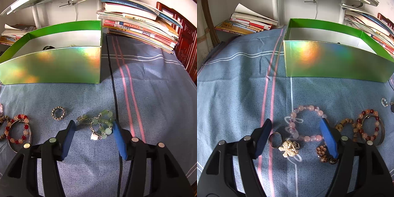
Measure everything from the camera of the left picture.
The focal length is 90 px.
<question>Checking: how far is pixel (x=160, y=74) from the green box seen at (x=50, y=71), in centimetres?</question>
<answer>23.7</answer>
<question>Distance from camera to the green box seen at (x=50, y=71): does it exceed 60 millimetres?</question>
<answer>Yes</answer>
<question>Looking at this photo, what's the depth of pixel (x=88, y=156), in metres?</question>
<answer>0.101</answer>
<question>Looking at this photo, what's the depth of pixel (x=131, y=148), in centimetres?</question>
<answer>6.8</answer>
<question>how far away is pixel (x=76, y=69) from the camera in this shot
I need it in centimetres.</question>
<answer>13.4</answer>
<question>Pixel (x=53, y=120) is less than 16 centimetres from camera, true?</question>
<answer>Yes</answer>
